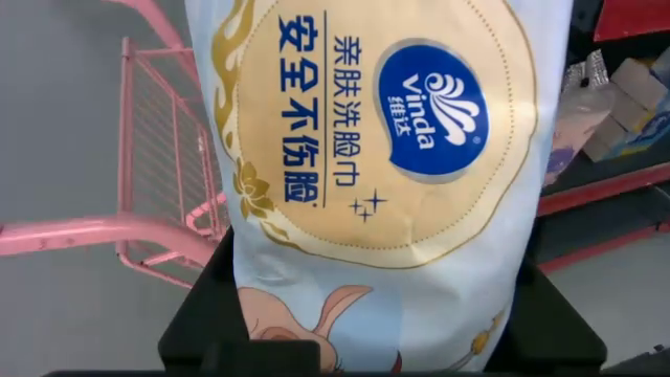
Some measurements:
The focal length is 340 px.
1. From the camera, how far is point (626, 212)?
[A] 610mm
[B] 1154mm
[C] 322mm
[B] 1154mm
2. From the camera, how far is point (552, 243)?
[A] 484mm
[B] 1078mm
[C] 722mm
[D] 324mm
[B] 1078mm
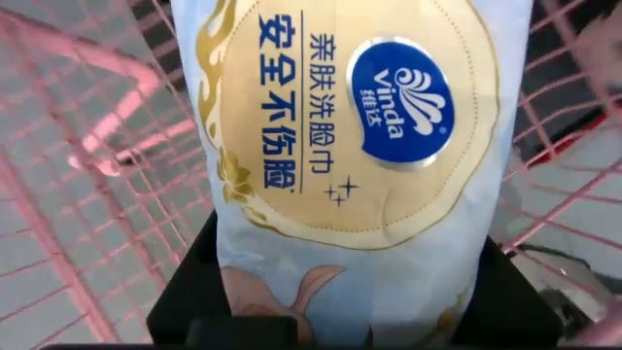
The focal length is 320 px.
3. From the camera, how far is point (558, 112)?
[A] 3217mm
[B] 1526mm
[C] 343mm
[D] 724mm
[C] 343mm
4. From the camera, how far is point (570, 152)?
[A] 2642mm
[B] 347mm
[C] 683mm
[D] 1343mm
[B] 347mm
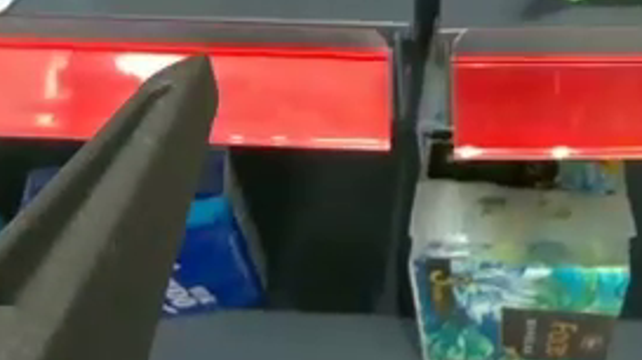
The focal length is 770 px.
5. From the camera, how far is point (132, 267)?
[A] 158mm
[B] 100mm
[B] 100mm
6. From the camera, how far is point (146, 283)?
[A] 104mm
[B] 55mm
[A] 104mm
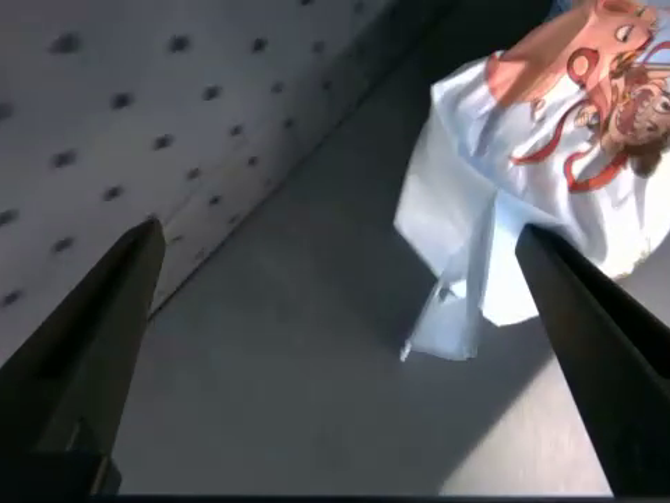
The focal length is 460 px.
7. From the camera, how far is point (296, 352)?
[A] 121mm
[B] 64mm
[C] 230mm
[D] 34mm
[C] 230mm
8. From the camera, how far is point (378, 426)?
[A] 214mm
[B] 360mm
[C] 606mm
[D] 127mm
[A] 214mm
